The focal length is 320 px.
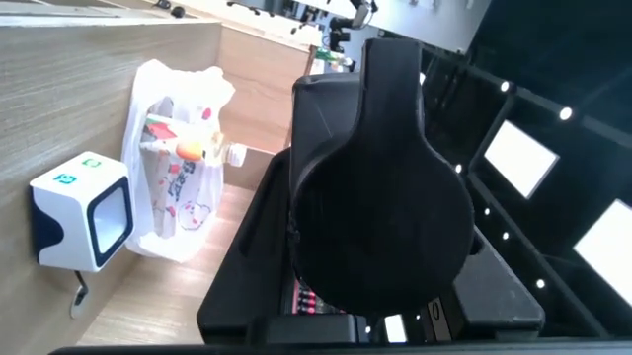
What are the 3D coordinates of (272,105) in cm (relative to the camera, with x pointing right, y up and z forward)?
(-12.9, 20.7, 94.4)

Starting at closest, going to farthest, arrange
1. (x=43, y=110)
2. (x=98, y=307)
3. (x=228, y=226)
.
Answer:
(x=43, y=110) < (x=98, y=307) < (x=228, y=226)

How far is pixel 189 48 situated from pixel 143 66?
0.19 meters

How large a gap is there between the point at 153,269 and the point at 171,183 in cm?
19.7

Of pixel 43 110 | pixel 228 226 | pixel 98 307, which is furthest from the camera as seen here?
pixel 228 226

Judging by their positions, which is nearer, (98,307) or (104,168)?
(104,168)

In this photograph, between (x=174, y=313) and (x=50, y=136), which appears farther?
(x=174, y=313)

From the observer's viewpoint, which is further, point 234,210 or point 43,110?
point 234,210

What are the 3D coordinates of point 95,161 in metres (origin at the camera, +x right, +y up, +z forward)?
(-0.269, 0.018, 0.389)

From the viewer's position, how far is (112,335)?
529 mm

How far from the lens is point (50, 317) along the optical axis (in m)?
0.43

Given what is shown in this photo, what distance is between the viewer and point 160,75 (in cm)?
49.3

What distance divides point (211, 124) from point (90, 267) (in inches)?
11.58

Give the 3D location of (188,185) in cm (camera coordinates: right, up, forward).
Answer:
(-25.0, -2.0, 62.8)

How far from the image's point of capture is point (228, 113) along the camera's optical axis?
949 millimetres

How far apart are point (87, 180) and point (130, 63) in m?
0.19

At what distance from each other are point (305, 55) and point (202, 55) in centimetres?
28.1

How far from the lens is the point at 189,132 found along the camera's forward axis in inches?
20.99

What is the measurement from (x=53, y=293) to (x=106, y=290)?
0.15 metres

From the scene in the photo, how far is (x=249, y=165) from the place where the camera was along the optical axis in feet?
3.24

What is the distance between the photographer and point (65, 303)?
1.488 ft

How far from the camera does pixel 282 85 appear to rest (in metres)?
0.92

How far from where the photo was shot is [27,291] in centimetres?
36.8
